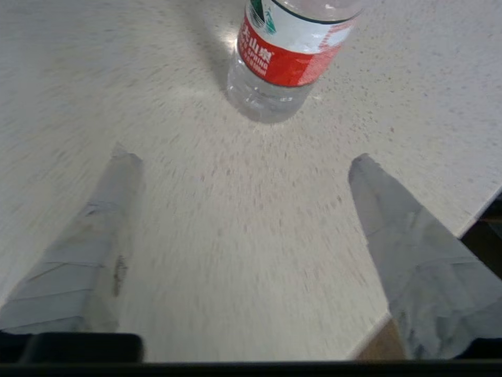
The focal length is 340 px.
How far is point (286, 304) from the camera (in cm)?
24.1
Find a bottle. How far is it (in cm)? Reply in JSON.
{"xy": [294, 30], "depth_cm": 16.9}
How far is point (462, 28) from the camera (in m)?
0.323
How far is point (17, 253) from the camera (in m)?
0.230
